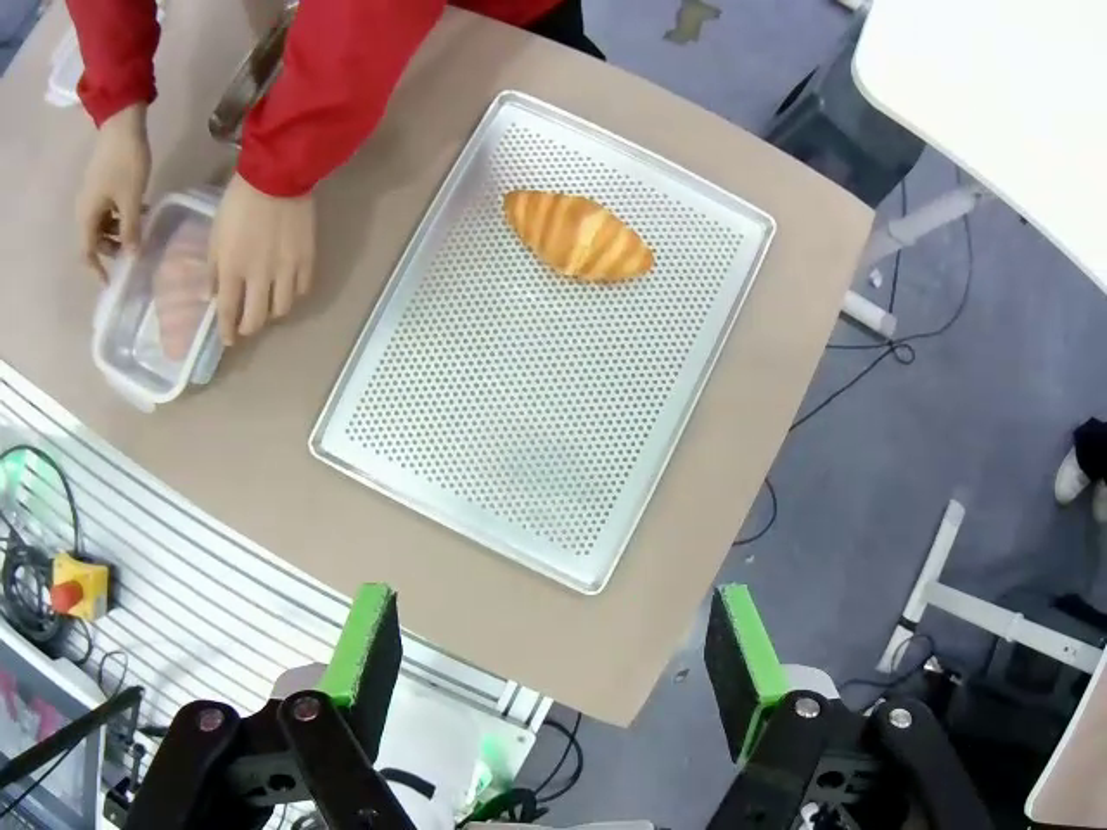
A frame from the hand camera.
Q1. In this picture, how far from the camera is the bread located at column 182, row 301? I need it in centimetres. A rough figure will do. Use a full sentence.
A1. The camera sees the bread located at column 182, row 301 at a depth of 53 cm.

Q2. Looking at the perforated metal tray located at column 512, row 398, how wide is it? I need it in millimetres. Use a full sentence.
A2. The width of the perforated metal tray located at column 512, row 398 is 308 mm.

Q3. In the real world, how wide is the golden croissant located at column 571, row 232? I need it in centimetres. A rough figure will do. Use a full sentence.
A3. The golden croissant located at column 571, row 232 is approximately 7 cm in width.

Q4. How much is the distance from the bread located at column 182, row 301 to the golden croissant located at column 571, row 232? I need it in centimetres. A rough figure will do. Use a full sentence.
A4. Going straight from the bread located at column 182, row 301 to the golden croissant located at column 571, row 232 covers 38 cm.

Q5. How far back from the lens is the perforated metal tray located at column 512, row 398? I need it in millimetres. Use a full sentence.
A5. The perforated metal tray located at column 512, row 398 appears at a camera distance of 575 mm.

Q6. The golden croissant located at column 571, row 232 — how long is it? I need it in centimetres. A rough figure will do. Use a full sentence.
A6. Judging from the image, the golden croissant located at column 571, row 232 is about 14 cm long.

